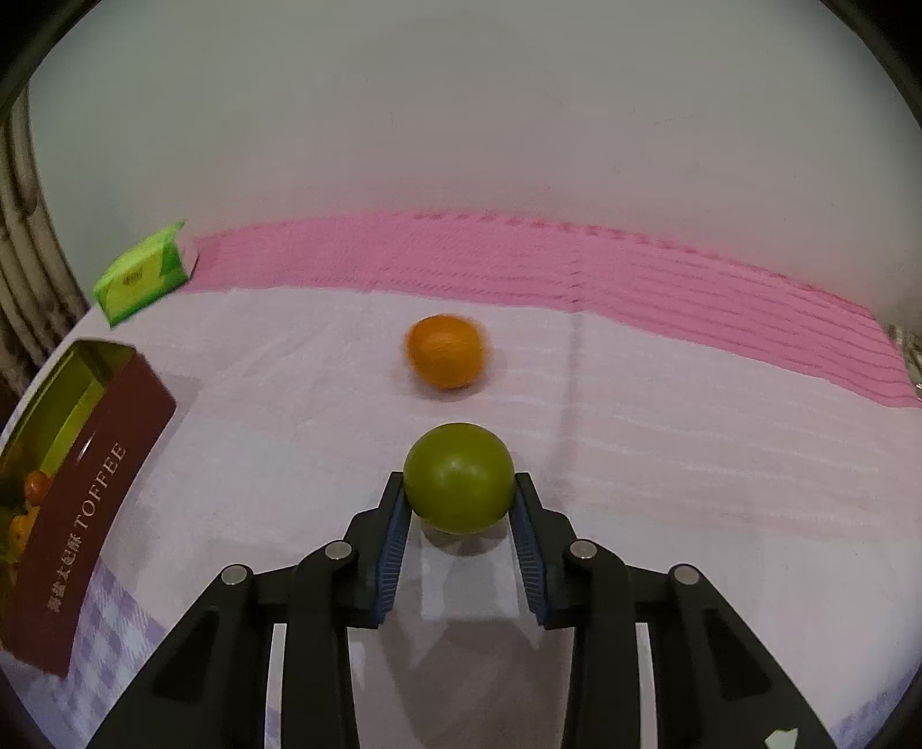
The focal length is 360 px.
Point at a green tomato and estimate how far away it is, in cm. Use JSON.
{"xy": [459, 474], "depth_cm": 10.0}
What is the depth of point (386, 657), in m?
0.097
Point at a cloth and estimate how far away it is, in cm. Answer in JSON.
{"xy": [584, 407], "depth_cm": 16.5}
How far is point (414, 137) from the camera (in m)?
0.277
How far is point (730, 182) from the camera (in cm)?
21.8
